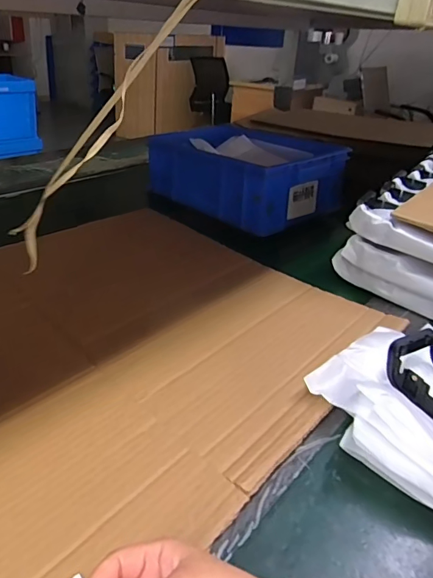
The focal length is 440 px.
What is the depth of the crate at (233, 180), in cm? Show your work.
Endpoints: (149, 160), (342, 196)
Physical size ≈ 46.9 cm
Apparent size = sqrt((342 - 149)^2 + (196 - 160)^2) = 196 px
Depth = focal length * physical size / apparent size = 440 * 46.9 / 196 = 105.3 cm
